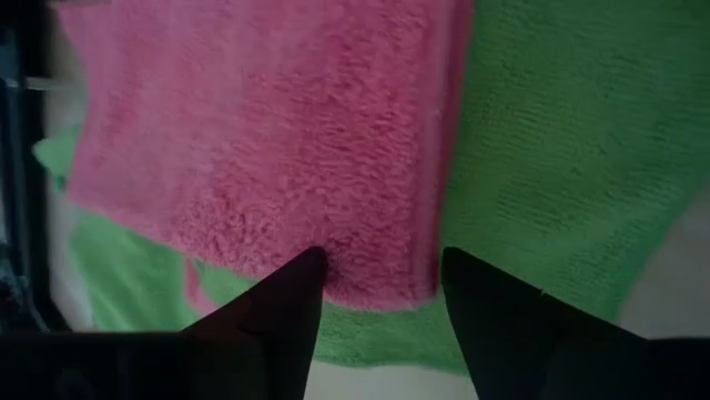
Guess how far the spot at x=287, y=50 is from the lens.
It's 13.0cm away.
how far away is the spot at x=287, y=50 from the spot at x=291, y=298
approx 9.6cm
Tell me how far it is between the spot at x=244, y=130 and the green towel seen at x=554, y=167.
That's roughly 11.2cm.
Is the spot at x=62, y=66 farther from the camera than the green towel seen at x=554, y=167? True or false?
true
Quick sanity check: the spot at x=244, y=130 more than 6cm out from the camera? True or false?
true
